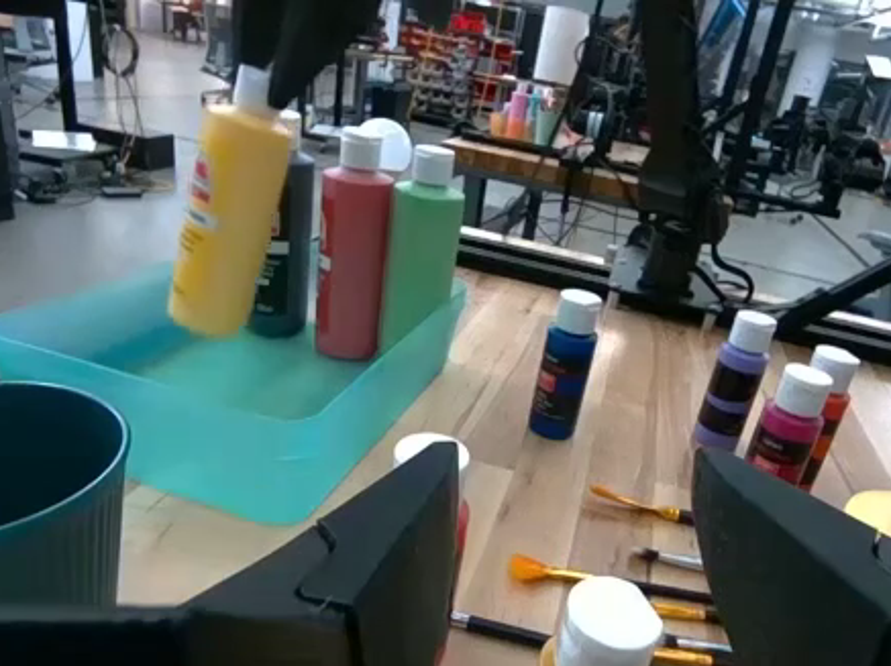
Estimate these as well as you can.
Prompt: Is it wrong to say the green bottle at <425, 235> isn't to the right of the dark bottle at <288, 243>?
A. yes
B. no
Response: A.

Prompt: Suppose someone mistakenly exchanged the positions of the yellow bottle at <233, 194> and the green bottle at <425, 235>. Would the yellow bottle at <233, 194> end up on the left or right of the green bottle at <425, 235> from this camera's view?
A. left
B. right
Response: B.

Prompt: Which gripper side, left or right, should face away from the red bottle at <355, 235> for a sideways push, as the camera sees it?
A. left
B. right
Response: B.

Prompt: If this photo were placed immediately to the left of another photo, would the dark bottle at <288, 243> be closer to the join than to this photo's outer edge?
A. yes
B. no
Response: B.

